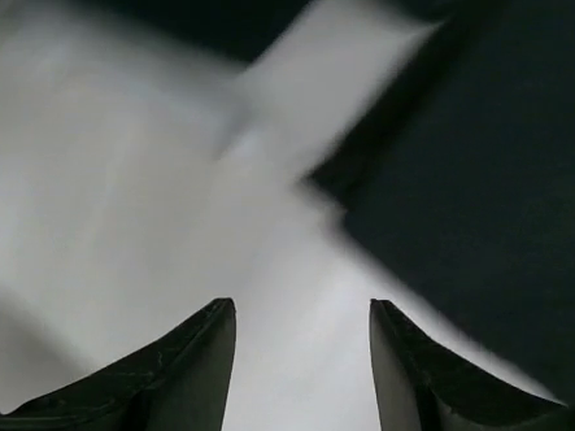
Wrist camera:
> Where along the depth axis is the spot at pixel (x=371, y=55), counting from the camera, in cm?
30.7 cm
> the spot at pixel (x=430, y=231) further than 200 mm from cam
yes
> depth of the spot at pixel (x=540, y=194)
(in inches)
10.3 in
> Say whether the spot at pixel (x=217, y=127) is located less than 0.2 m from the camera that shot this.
no
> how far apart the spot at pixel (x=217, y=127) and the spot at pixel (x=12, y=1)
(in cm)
18.4 cm
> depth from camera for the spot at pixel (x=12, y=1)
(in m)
0.391 m
